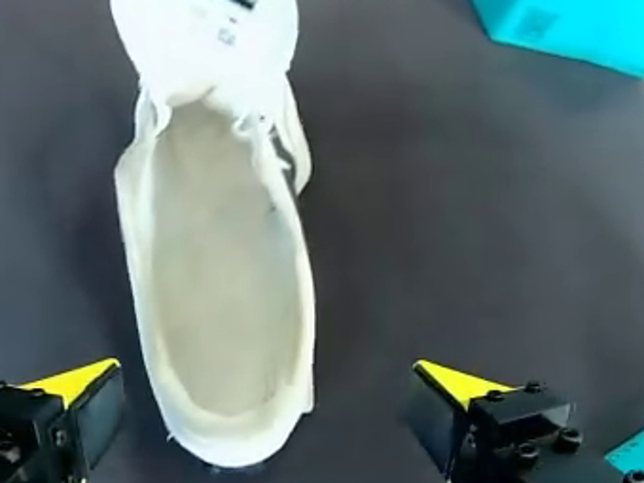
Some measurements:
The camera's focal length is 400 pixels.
How far away from the viewer does point 25,292 sit (centimeters)?
22.2

Point 590,391 is how far from the camera (centimeters)?
26.4

Figure out the depth difference between point 42,6 and the closer point 80,461
In centimeters, please.
22.4

If I'm looking through this camera, how far away is point 519,65 (centimeters)?
34.7

Length of the straight line joining point 25,292 and point 42,6 (centimeters)?
31.2

If I drew a straight line from point 80,461 to point 285,465, how long would it be (centimeters)?
18.0

How far back from the lens is point 338,480 (centimeters)?
22.3

Find the distance between point 285,465 and the camera. In centimeters, please.
22.1

